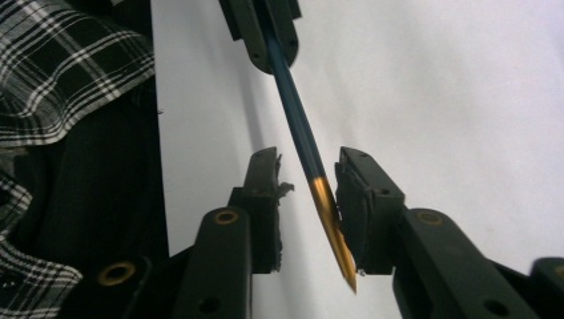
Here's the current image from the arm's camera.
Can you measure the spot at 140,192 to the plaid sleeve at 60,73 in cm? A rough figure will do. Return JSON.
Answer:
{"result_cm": 10}
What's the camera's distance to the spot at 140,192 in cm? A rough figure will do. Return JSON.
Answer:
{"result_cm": 24}
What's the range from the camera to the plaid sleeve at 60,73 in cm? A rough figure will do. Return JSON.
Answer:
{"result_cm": 21}
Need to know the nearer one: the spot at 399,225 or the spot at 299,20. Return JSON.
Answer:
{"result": "spot at 399,225"}
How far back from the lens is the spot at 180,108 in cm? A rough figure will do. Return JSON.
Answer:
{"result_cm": 19}
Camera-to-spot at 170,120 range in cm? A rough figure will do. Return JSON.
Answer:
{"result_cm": 19}
